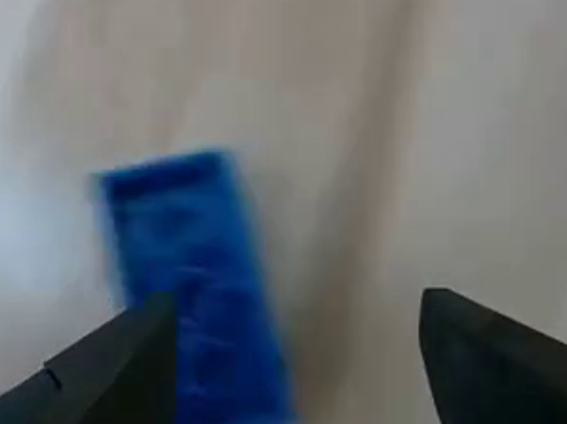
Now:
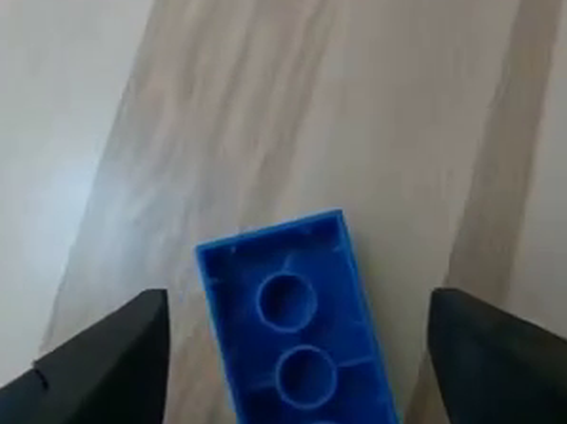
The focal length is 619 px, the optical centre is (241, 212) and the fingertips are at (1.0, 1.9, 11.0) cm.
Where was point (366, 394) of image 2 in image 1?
[246, 313]
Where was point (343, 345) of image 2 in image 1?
[228, 269]
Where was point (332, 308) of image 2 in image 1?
[219, 237]
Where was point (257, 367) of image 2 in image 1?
[150, 287]
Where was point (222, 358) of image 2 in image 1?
[119, 276]
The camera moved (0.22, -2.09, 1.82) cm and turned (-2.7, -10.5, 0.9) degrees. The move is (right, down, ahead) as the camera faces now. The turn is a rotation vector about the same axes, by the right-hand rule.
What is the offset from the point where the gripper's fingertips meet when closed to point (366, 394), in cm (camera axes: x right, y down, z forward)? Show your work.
In image 1: (246, 313)
Lens distortion: small
Without the rotation = (246, 313) rotated by (2.7, 10.5, -0.9) degrees = (362, 284)
Shift in y = 284 - 394 = -110 px
Pixels from centre = 284 - 212 = 72 px
Depth = (focal length * move down - pixels from centre * move ahead) / shift = (619 * (-2.09) - 72 * 1.82) / (-110) = (-1293.71 - 131.04) / (-110) = -1424.75 / (-110) = 13.0 cm
Right of the camera = (x - centre x) * depth / focal length = (366 - 241) * 13.0 / 619 = 2.6 cm
Down from the camera = (y - centre y) * depth / focal length = (394 - 212) * 13.0 / 619 = 3.8 cm
From the fingertips = (right, down, depth) - fingertips = (2.6, 3.8, 13.0) - (1.0, 1.9, 11.0) = (1.6, 1.9, 2.0) cm
Between the fingers? no
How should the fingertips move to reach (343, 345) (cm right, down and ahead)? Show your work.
In image 1: (228, 269)
Lens distortion: small
Without the rotation = (228, 269) rotated by (2.7, 10.5, -0.9) degrees = (343, 239)
Shift in y = 239 - 345 = -106 px
Pixels from centre = 239 - 212 = 27 px
Depth = (focal length * move down - pixels from centre * move ahead) / shift = (619 * (-2.09) - 27 * 1.82) / (-106) = (-1293.71 - 49.14) / (-106) = -1342.85 / (-106) = 12.7 cm
Right of the camera = (x - centre x) * depth / focal length = (343 - 241) * 12.7 / 619 = 2.1 cm
Down from the camera = (y - centre y) * depth / focal length = (345 - 212) * 12.7 / 619 = 2.7 cm
From the fingertips = (right, down, depth) - fingertips = (2.1, 2.7, 12.7) - (1.0, 1.9, 11.0) = (1.1, 0.8, 1.7) cm
Between the fingers? maybe
